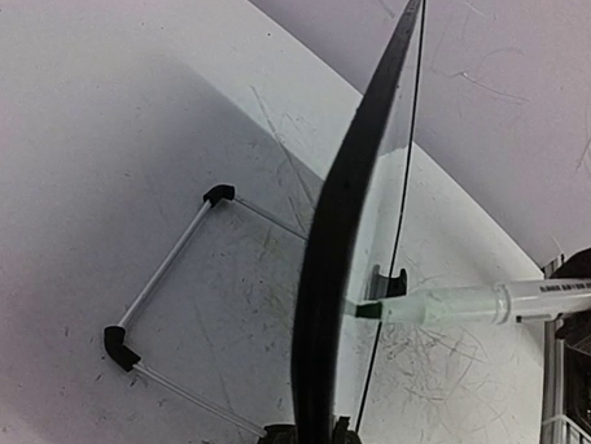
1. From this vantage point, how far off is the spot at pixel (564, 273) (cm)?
The depth is 10.0 centimetres.
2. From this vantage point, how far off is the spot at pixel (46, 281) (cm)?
The depth is 21.7 centimetres.
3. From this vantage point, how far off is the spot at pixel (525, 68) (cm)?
The depth is 49.2 centimetres.
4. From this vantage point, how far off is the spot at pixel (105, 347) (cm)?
The depth is 21.5 centimetres.
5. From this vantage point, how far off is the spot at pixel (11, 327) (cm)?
The depth is 19.1 centimetres.
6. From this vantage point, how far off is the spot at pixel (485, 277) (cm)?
The depth is 47.0 centimetres.
